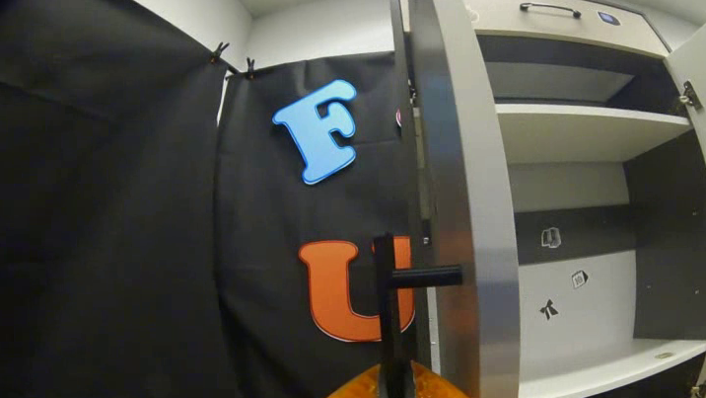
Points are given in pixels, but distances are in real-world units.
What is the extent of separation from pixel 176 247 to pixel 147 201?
0.136m

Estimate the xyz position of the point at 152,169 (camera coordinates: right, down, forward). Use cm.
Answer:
(-46.2, -8.7, 61.4)

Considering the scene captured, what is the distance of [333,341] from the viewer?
2.292 ft

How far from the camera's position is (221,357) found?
0.657 metres

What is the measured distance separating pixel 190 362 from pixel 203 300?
0.177 m

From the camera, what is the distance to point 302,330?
2.328 feet

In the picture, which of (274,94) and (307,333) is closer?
(307,333)

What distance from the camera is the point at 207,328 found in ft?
2.139

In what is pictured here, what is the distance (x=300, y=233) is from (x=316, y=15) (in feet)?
4.576

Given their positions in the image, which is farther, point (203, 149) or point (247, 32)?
point (247, 32)

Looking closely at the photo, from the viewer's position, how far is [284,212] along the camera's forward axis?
2.665 ft

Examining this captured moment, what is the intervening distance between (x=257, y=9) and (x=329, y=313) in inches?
78.05

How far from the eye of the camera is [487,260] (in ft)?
0.354

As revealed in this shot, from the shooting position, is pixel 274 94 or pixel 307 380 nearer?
pixel 307 380

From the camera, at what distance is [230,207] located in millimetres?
800

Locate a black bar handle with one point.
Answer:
[393, 291]

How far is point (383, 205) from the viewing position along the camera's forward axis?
0.790m

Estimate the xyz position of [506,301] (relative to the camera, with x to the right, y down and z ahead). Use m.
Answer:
(0.057, 0.044, 0.103)
